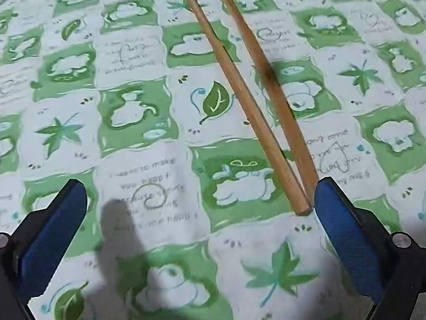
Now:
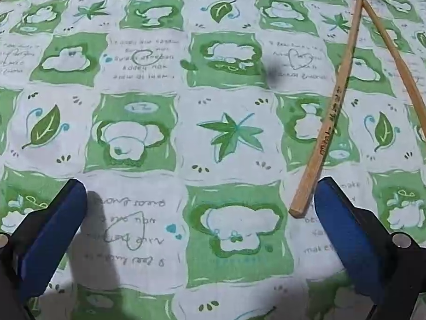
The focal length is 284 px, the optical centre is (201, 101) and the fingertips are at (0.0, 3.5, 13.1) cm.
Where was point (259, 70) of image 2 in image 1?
[90, 73]
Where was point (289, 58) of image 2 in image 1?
[120, 54]
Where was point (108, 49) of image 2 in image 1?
out of view
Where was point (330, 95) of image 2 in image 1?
[155, 78]
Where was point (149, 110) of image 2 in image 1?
[5, 128]
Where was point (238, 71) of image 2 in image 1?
[72, 79]
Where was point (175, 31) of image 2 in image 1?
[33, 57]
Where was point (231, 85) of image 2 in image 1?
[64, 93]
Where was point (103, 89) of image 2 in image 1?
out of view
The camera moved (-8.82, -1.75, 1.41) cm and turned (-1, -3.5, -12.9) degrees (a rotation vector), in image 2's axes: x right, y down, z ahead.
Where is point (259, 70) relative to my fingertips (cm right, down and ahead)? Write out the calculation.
In image 1: (90, 73)
Lens distortion: small
Corrected for the turn = (90, 73) rotated by (1, 3.5, 12.9) degrees = (119, 47)
Disparity in x = 119 - 259 = -140 px
Pixels from centre = 119 - 201 = -82 px
Depth = (focal length × move right - pixels from centre × move ahead) / disparity = (284 × (-8.82) - (-82) × 1.41) / (-140) = (-2504.88 - (-115.62)) / (-140) = -2389.26 / (-140) = 17.1 cm
Right of the camera = (x - centre x) × depth / focal length = (259 - 201) × 17.1 / 284 = 3.5 cm
Down from the camera = (y - centre y) × depth / focal length = (70 - 101) × 17.1 / 284 = -1.9 cm
Offset = (right, down, depth) - fingertips = (3.5, -1.9, 17.1) - (0.0, 3.5, 13.1) = (3.5, -5.4, 4.0) cm
Between the fingers? no
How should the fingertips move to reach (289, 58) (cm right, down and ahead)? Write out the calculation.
In image 1: (120, 54)
Lens distortion: small
Corrected for the turn = (120, 54) rotated by (1, 3.5, 12.9) degrees = (151, 35)
Disparity in x = 151 - 289 = -138 px
Pixels from centre = 151 - 201 = -50 px
Depth = (focal length × move right - pixels from centre × move ahead) / disparity = (284 × (-8.82) - (-50) × 1.41) / (-138) = (-2504.88 - (-70.5)) / (-138) = -2434.38 / (-138) = 17.6 cm
Right of the camera ≈ 5.7 cm
Down from the camera ≈ -2.8 cm
Offset = (right, down, depth) - fingertips = (5.7, -2.8, 17.6) - (0.0, 3.5, 13.1) = (5.7, -6.3, 4.5) cm
Between the fingers? no
